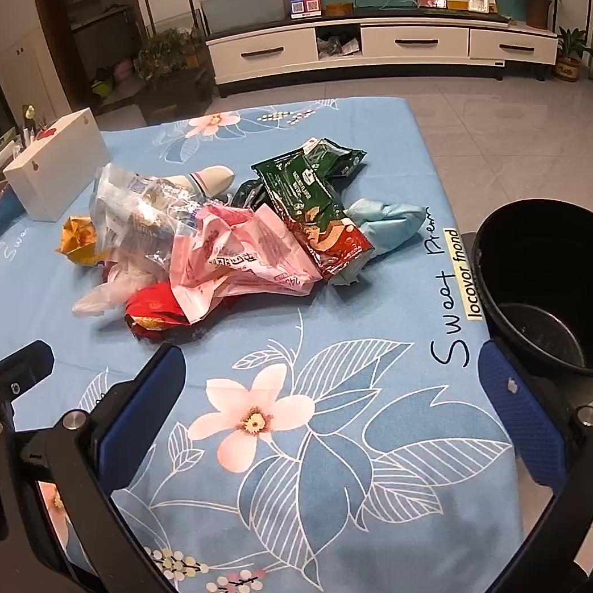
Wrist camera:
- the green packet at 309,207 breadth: 4.9cm
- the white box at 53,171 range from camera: 42.9cm
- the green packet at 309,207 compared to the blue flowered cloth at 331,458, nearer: the blue flowered cloth
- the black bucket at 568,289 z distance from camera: 39.5cm
